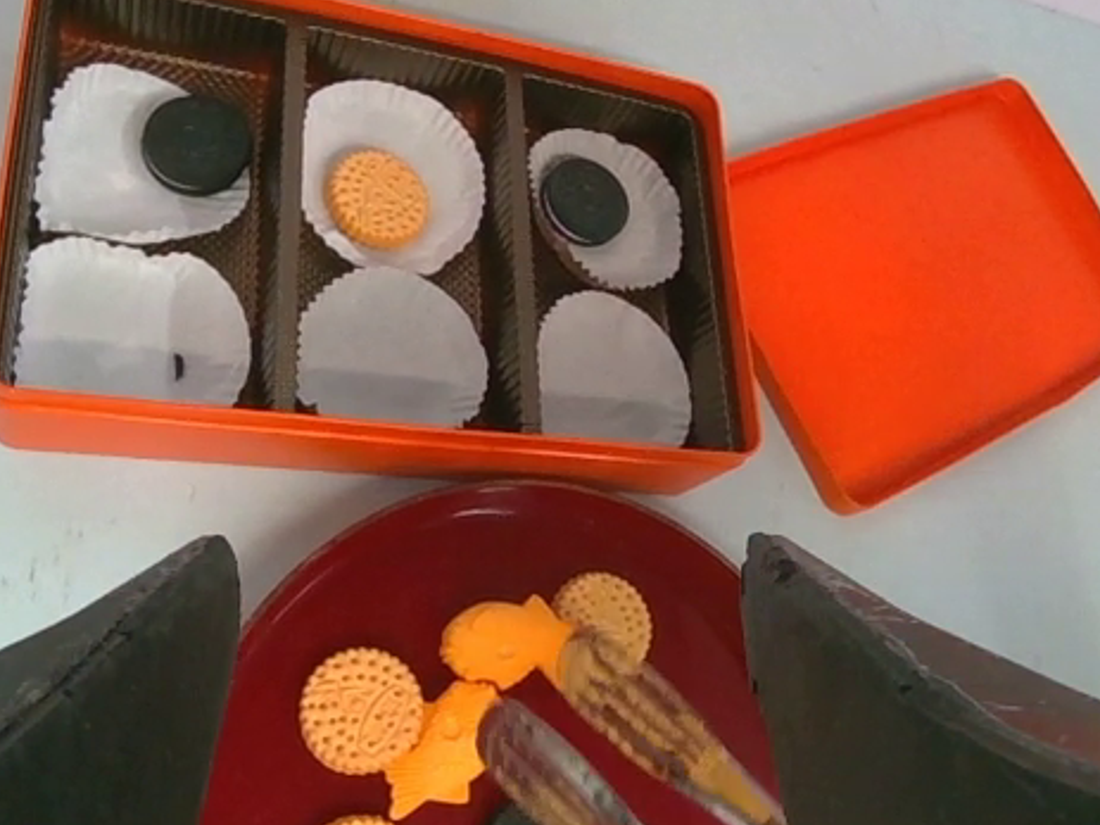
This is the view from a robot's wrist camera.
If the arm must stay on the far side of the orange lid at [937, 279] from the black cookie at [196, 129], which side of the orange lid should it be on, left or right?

right

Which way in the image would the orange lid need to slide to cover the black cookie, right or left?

left

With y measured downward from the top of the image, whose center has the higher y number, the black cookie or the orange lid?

the orange lid

